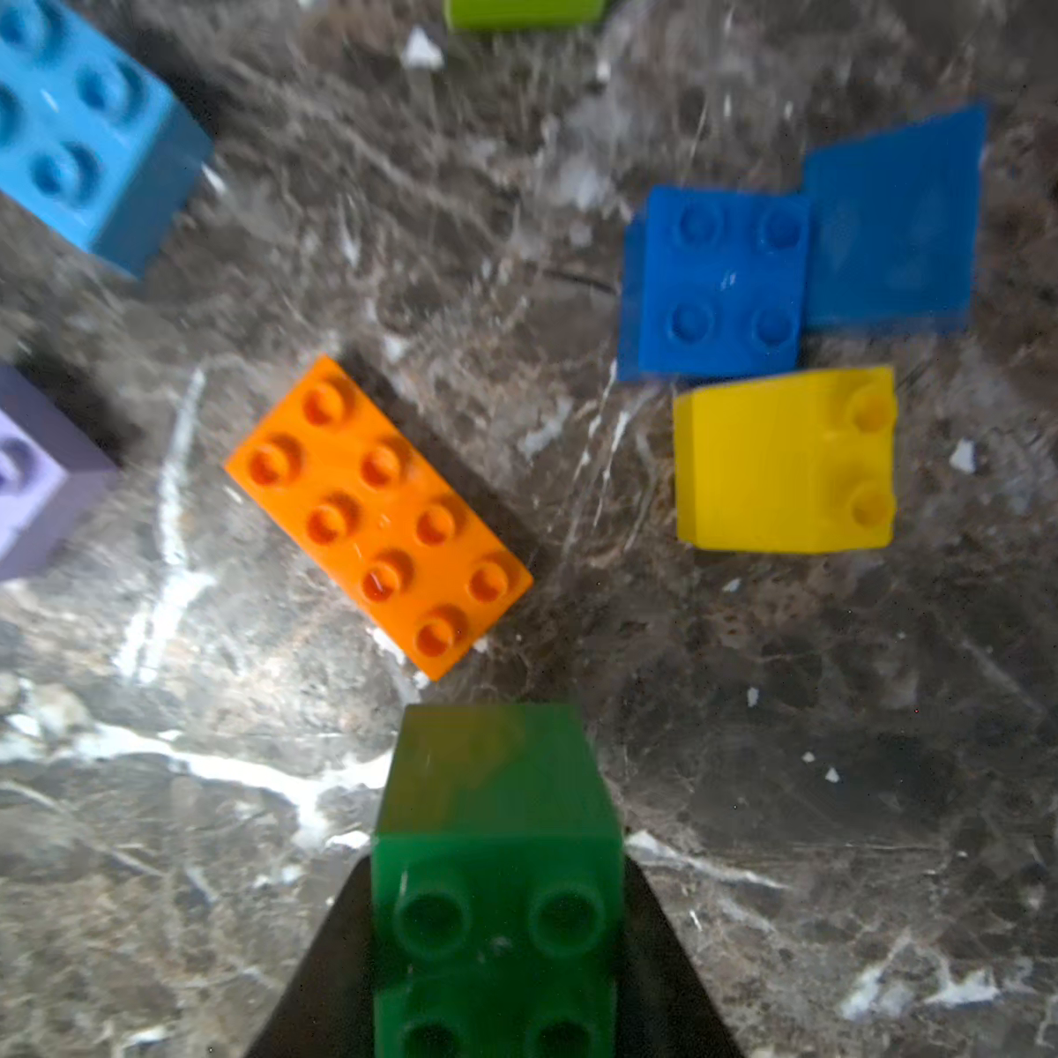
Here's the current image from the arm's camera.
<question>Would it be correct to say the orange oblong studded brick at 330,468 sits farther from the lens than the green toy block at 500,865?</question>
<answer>yes</answer>
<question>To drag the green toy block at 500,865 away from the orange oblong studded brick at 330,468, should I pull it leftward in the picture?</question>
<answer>no</answer>
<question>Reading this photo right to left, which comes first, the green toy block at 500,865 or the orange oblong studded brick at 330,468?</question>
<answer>the green toy block</answer>
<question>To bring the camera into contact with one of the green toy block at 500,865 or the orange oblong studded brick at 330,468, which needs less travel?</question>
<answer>the green toy block</answer>
